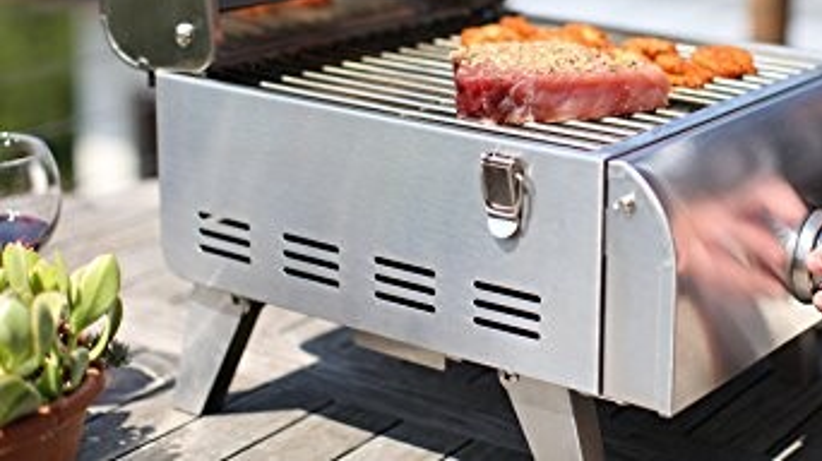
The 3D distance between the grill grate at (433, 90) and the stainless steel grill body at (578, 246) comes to 0.23 meters.
